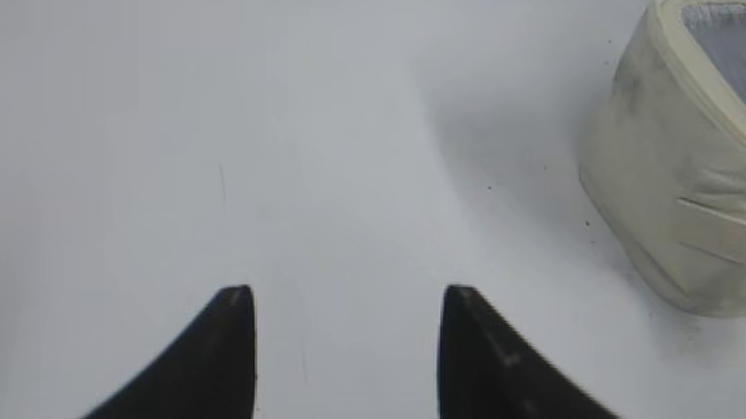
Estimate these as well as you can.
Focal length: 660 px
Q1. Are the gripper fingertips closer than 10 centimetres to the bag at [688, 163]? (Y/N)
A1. N

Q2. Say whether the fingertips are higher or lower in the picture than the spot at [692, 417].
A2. higher

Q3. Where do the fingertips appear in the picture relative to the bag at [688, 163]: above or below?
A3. below

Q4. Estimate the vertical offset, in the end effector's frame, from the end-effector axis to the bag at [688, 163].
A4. down: 5.0 centimetres

